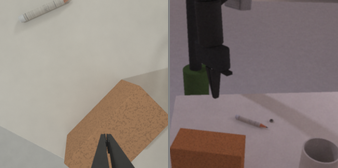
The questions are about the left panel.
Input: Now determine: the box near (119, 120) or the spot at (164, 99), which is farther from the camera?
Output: The spot at (164, 99).
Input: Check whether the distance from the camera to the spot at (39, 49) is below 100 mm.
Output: No.
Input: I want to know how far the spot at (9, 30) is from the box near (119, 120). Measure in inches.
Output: 9.0 in.
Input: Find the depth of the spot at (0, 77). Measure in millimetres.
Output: 329 mm.
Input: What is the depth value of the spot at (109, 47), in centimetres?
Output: 33.2 cm.
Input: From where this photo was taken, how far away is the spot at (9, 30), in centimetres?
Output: 32.2 cm.
